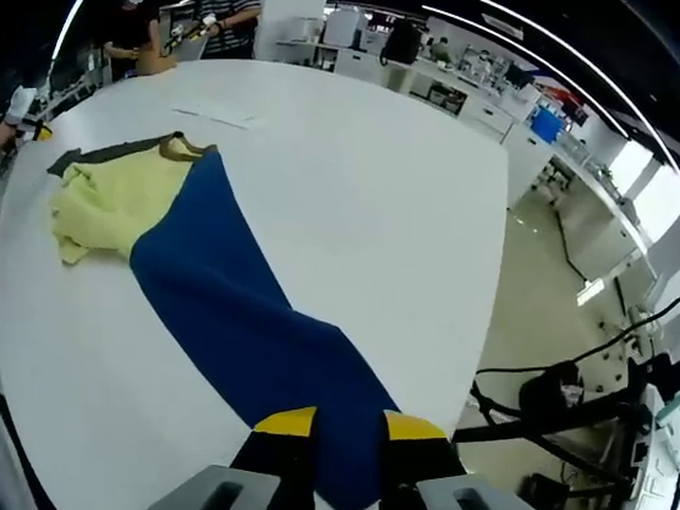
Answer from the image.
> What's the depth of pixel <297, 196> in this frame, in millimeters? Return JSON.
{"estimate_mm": 298}
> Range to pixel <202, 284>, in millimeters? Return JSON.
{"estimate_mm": 191}
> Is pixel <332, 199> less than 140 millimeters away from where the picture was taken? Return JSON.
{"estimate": false}
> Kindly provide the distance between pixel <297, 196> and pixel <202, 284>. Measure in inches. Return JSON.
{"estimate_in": 6.1}
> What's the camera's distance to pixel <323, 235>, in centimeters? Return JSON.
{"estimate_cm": 26.4}
